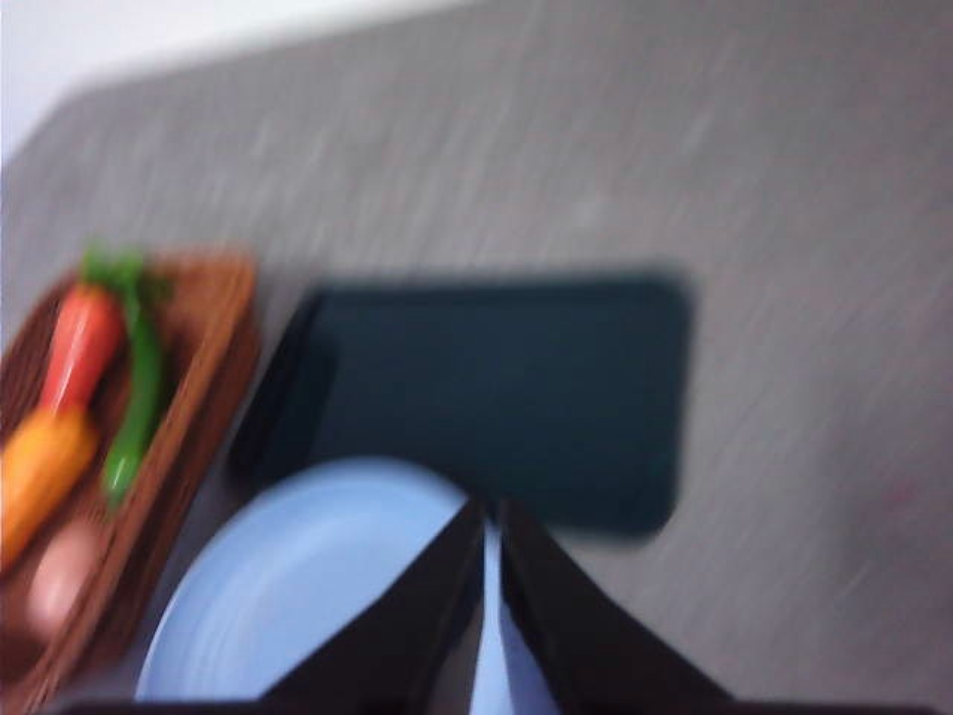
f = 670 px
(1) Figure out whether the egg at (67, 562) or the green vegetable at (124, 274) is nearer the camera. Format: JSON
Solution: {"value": "egg"}
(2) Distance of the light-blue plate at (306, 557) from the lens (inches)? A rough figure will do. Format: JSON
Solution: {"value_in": 14}
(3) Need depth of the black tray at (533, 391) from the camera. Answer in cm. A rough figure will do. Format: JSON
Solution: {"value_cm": 37}
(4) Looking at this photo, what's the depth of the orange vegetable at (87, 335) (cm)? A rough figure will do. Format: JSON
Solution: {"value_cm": 46}
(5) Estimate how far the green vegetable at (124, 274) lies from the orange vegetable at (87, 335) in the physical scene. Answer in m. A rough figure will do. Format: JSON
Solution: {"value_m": 0.05}
